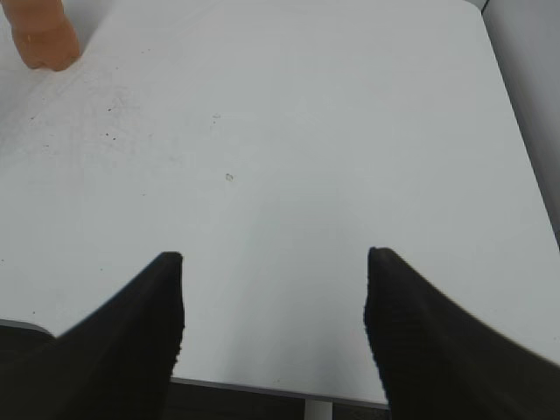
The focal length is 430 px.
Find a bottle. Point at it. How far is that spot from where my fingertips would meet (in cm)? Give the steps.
Where the fingertips would meet: pixel (277, 284), depth ≈ 12.1 cm
Bottle: pixel (44, 34), depth ≈ 44.1 cm
Forward = object depth − fingertip depth = 44.1 − 12.1 = 32.0 cm
Right of the fingertips ≈ -24.1 cm
Down from the fingertips ≈ -18.8 cm
Total distance = √(forward² + right² + down²) = √(32.0² + (-24.1)² + (-18.8)²) = 44.3 cm
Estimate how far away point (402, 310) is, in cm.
9.2
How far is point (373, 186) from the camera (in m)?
0.425
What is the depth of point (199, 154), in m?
0.427
